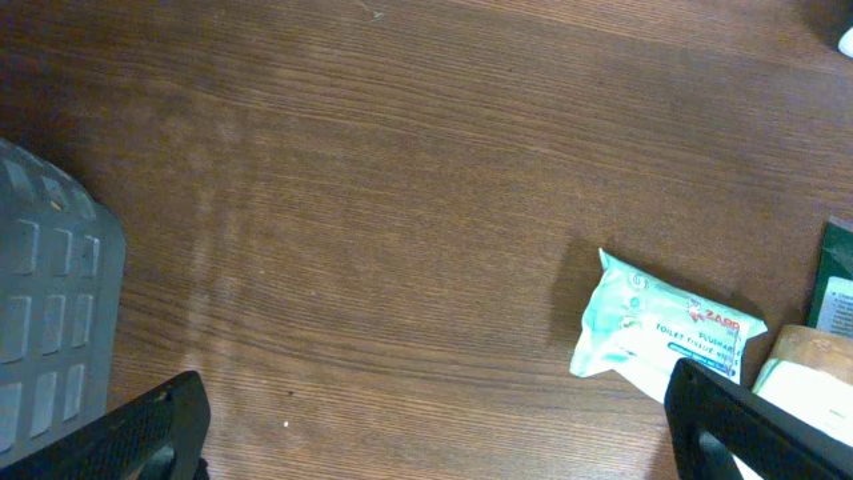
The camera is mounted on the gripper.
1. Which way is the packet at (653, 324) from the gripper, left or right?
The answer is right.
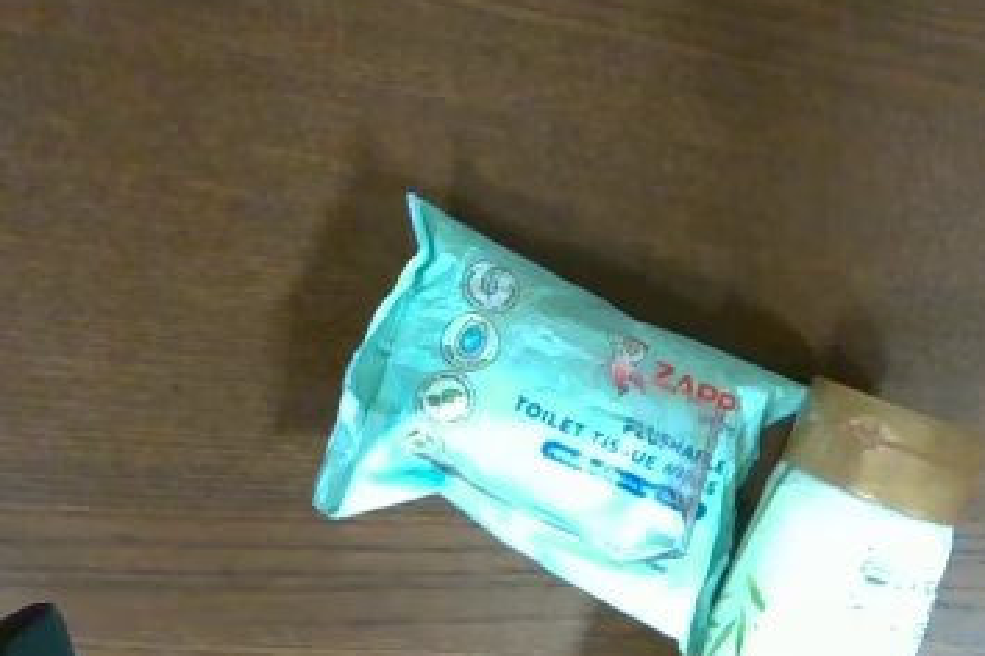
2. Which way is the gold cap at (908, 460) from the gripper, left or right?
The answer is right.
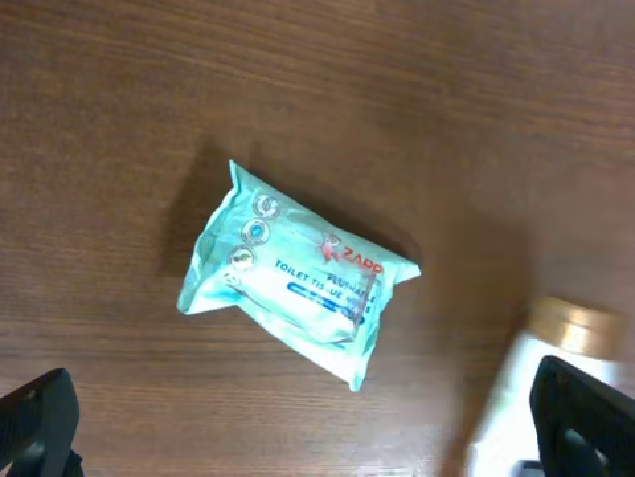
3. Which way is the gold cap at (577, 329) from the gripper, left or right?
The answer is right.
